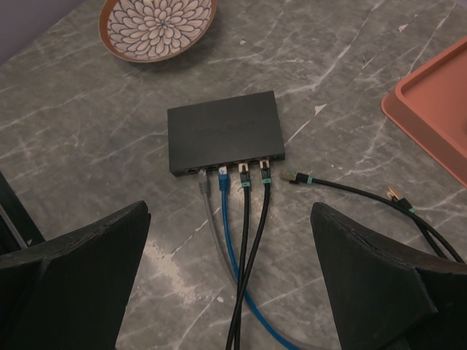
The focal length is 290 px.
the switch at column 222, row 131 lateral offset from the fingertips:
Left by 1.9 centimeters.
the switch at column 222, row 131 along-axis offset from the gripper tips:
22.0 centimeters.
